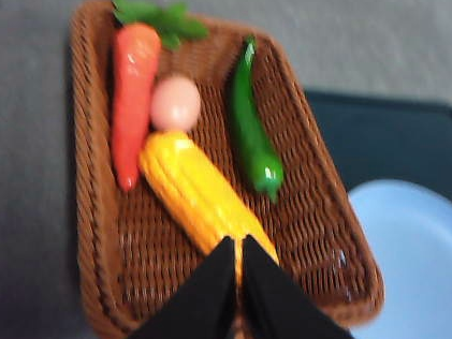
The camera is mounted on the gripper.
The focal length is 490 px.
Operator: Compute the distance along the gripper's forward axis from the finger tips to the brown wicker basket seen at x=317, y=229.
Robot: The brown wicker basket seen at x=317, y=229: 222 mm.
Operator: quick check: the red-orange carrot seen at x=132, y=101 left or right of the tool tip
Robot: Left!
Operator: State the lateral offset of the brown wicker basket seen at x=317, y=229 with respect to the gripper tips.
Robot: Just about 59 mm to the right.
Operator: How far is the green pepper seen at x=252, y=136 displaced sideways from the gripper fingers?
Robot: My estimate is 11 mm to the right.
Operator: Advance the TCP 100 mm along its approach direction: would it remain short of the corn seen at x=197, y=191?
Robot: Yep
Operator: What's the range from the camera to the red-orange carrot seen at x=132, y=101?
Robot: It's roughly 378 mm from the lens.
Operator: What is the remaining forward travel for the fingers to reach the green pepper seen at x=252, y=136?
Robot: About 282 mm along the axis.
